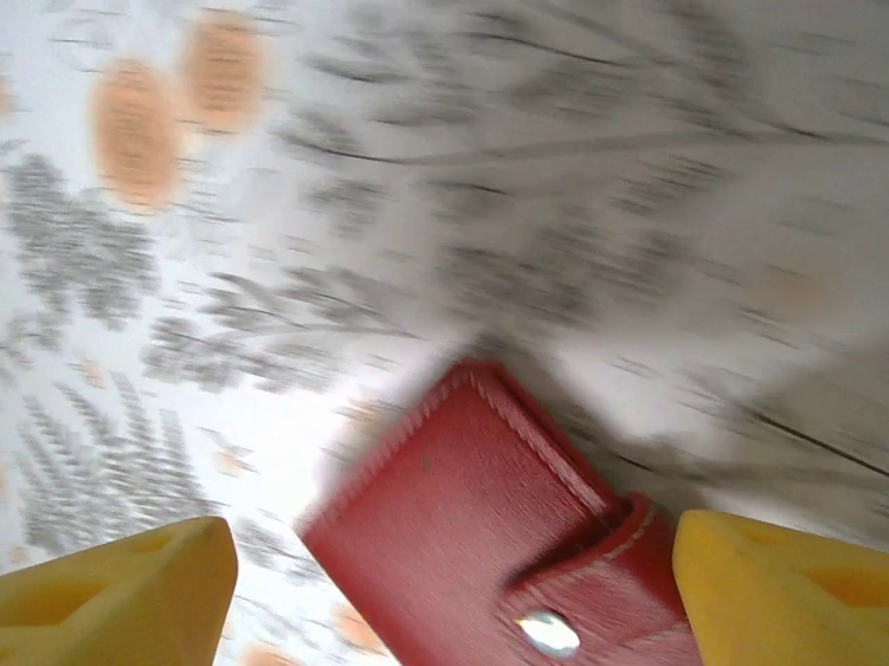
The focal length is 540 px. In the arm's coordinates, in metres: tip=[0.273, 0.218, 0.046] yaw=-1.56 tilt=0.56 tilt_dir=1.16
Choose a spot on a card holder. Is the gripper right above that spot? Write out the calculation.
Card holder: pixel (466, 534)
Spot straight below the gripper: (505, 485)
Offset right in the image: about -0.009 m
Offset up in the image: about -0.014 m
Image right, in the arm's axes = (cos(yaw), sin(yaw)) = (cos(-1.56), sin(-1.56)) = (0.011, -1.000)
Image up, in the arm's axes = (-sin(yaw), cos(yaw)) = (1.000, 0.011)
Move = offset right * image right + offset up * image up = -0.009 * (0.011, -1.000) + (-0.014) * (1.000, 0.011) = (-0.014, 0.009) m
Target = tip + move = (0.273, 0.218) + (-0.014, 0.009) = (0.259, 0.227) m
Length of the move = sqrt((-0.014)^2 + 0.009^2) = 0.017 m
Lined up (within 0.02 m)? 0.017 < 0.02, so yes
